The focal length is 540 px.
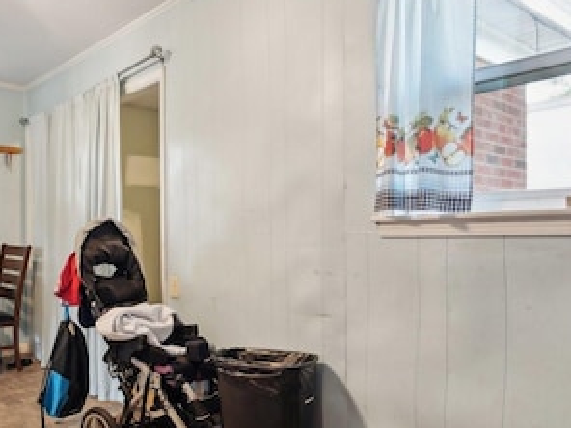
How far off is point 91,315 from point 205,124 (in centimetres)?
119

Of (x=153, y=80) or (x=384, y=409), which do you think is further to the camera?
(x=153, y=80)

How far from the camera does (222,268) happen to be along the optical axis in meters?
2.82

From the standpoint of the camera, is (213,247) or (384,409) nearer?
(384,409)

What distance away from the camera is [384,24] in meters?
2.12

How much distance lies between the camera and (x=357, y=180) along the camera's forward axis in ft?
7.38

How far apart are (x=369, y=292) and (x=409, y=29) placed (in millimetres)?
985

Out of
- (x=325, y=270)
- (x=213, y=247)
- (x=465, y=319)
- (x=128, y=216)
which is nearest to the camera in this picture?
(x=465, y=319)

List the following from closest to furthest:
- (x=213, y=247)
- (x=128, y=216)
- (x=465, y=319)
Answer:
(x=465, y=319) < (x=213, y=247) < (x=128, y=216)

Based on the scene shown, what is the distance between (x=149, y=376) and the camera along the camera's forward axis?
2357mm

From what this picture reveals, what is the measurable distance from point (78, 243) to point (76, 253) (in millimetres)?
53

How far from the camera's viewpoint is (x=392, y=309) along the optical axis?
7.02 ft

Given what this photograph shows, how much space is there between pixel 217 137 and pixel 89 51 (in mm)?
1775

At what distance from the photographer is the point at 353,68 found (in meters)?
2.26

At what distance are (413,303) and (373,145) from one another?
0.62m

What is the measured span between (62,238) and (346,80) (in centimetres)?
274

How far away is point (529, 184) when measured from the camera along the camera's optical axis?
6.49 ft

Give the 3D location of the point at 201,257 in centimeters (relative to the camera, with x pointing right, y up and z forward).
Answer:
(-48, -24, 295)

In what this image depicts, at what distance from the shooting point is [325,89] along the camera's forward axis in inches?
92.9

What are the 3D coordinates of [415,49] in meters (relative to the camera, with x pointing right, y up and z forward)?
(0.44, 0.58, 2.03)

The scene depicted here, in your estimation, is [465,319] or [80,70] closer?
[465,319]

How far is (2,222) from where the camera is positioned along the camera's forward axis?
15.1 ft

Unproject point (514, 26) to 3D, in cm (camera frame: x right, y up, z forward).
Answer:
(76, 64, 203)
